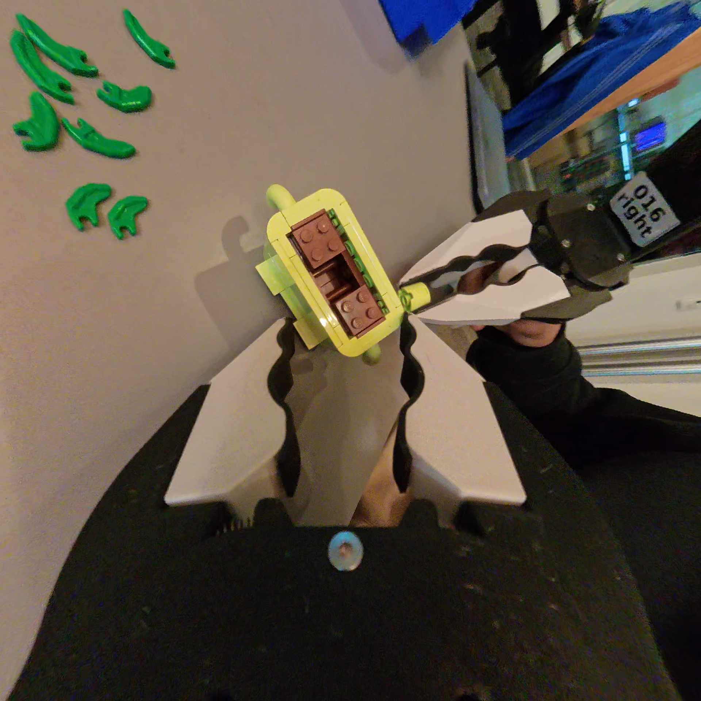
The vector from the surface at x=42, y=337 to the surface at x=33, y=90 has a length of 0.079 m.
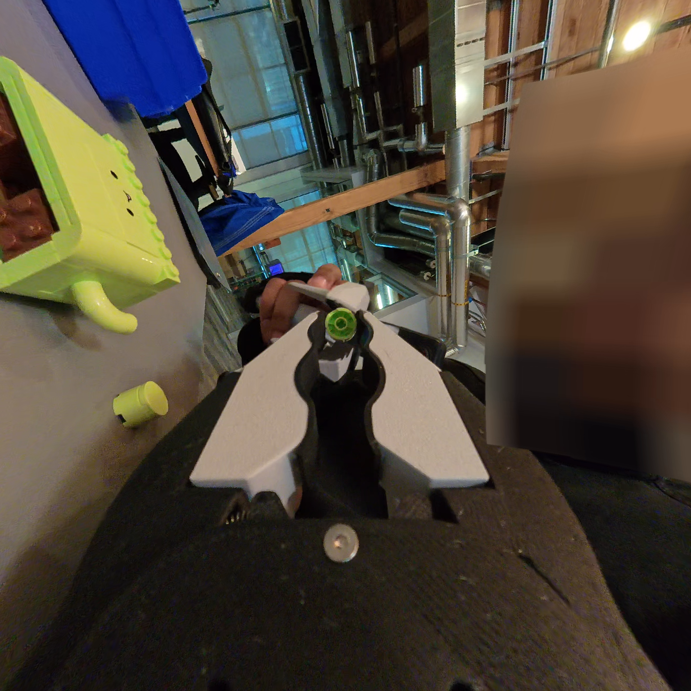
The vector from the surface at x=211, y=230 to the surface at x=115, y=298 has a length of 2.082 m.
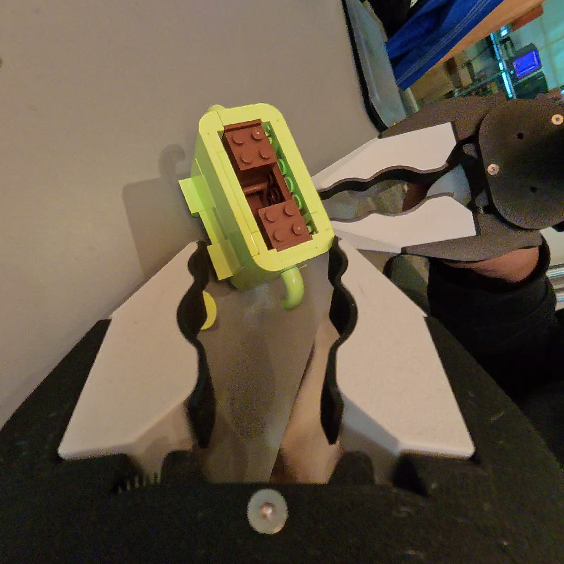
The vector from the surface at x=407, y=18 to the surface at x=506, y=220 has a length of 2.107 m.
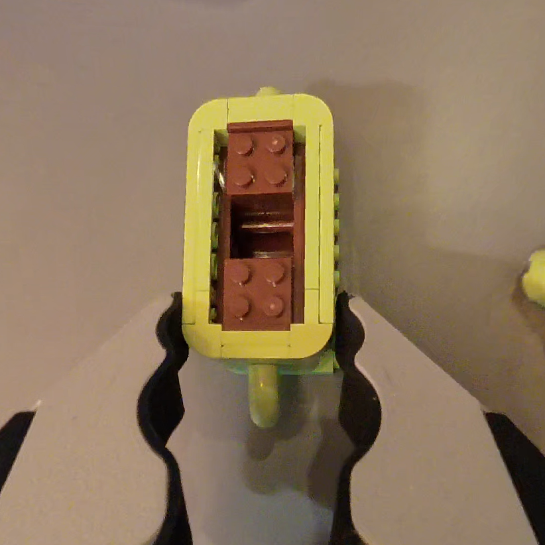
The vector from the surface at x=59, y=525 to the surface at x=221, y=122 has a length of 0.099 m.
